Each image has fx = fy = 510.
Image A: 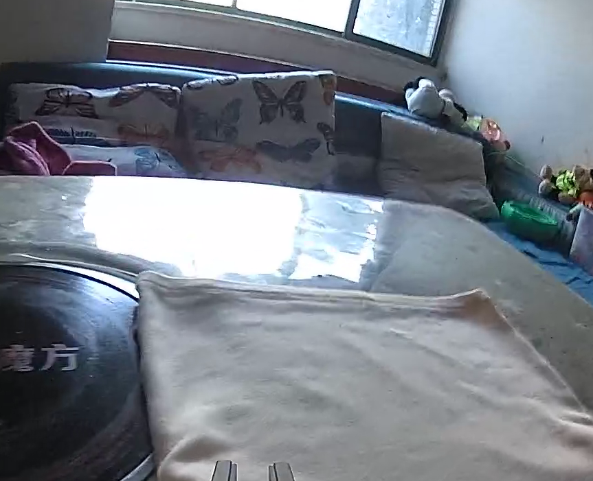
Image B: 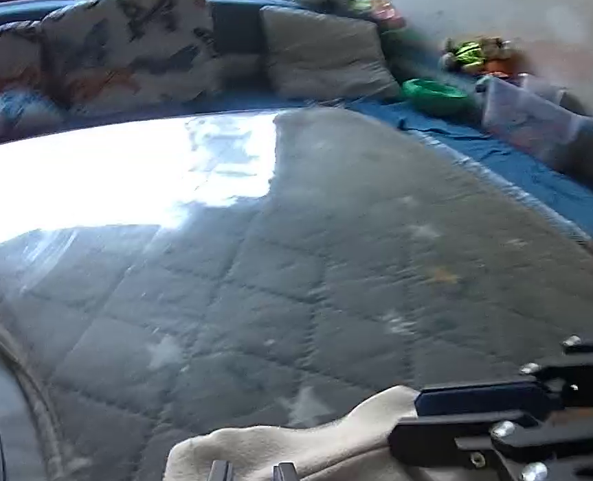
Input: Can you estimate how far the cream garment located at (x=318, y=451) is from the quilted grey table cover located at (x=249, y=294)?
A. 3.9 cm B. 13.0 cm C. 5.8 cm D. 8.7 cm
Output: B
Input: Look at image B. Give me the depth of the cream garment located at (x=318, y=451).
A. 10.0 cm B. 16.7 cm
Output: B
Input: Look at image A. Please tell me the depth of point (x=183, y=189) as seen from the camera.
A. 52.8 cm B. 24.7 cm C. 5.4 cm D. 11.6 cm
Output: A
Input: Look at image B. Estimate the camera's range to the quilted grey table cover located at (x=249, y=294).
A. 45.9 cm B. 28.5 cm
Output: B
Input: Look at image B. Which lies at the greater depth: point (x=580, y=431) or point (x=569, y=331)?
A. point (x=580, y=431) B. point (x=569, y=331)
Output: B
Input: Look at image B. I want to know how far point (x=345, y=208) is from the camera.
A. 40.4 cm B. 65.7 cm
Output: A
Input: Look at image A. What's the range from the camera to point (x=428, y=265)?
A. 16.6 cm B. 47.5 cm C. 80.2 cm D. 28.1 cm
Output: B
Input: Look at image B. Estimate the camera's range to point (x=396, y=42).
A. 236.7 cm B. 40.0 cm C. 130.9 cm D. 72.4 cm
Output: A
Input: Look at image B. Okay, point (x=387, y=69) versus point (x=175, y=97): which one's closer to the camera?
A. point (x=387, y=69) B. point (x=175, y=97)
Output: B
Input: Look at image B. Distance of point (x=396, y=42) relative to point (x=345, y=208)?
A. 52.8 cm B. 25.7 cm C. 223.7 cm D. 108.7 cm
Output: C
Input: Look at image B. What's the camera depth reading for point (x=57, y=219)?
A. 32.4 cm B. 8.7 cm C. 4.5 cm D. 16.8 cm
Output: A
